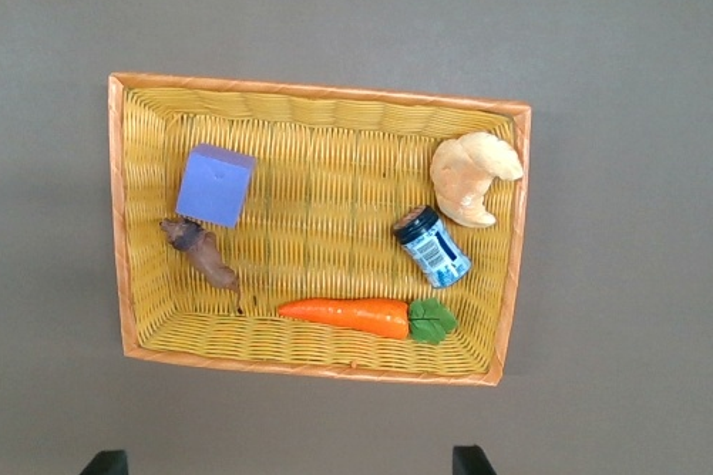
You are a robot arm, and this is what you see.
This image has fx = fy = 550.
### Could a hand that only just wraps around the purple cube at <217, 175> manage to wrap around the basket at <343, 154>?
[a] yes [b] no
b

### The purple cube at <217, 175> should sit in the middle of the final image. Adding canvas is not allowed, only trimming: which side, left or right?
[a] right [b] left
a

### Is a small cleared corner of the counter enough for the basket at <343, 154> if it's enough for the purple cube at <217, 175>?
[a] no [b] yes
a

